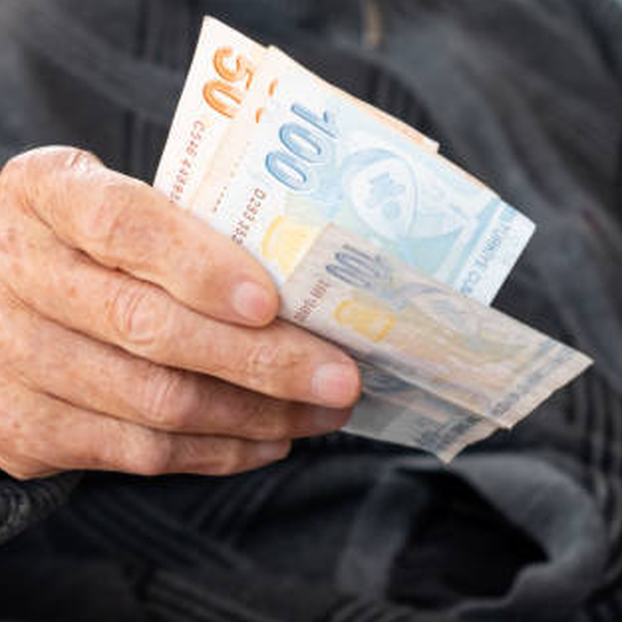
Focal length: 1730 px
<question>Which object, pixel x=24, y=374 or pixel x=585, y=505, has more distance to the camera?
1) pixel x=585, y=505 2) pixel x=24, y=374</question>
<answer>1</answer>
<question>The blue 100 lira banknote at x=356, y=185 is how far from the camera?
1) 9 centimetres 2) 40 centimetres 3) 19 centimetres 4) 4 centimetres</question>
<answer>2</answer>
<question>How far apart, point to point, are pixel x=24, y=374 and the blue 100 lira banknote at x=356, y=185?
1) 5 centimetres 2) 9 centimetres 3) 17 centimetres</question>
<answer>2</answer>
